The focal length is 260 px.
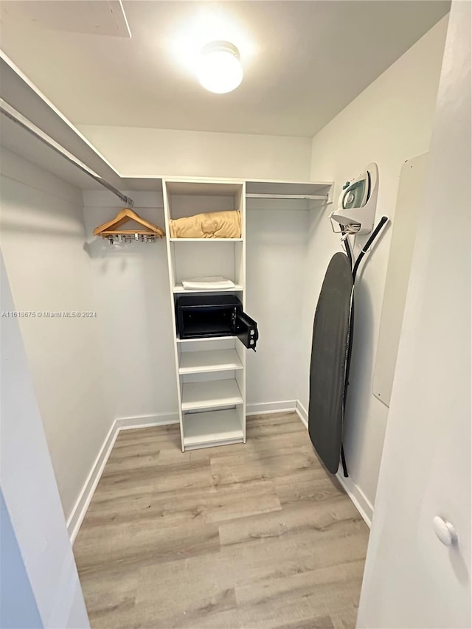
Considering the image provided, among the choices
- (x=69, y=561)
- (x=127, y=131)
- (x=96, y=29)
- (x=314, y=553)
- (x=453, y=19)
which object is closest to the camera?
(x=453, y=19)

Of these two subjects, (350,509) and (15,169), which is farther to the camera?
(350,509)

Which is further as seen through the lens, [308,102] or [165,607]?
[308,102]

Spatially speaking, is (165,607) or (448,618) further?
(165,607)

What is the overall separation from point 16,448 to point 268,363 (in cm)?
211

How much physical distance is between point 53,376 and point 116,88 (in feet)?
5.29

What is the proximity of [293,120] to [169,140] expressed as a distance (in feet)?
2.93

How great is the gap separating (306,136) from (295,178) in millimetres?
301

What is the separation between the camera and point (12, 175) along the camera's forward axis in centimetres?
121

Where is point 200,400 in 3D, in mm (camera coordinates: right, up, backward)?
(-293, -722, -2172)

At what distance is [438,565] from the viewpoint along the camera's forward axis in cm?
62

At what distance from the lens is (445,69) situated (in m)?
0.57

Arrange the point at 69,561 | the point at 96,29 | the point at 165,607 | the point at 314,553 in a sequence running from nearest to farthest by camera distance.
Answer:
the point at 69,561 < the point at 96,29 < the point at 165,607 < the point at 314,553

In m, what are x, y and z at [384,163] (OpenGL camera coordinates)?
(0.78, 0.79, -1.35)

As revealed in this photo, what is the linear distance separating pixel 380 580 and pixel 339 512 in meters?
0.90

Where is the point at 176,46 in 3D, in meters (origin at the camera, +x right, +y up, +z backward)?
(-0.26, 1.16, -1.12)

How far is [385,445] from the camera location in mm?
807

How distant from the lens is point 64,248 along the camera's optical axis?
1.67 meters

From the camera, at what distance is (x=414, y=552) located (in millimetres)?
696

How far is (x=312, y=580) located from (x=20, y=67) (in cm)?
289

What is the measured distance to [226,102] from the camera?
5.04 feet

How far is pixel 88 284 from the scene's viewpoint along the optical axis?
202 cm

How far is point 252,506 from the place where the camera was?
1.69 metres
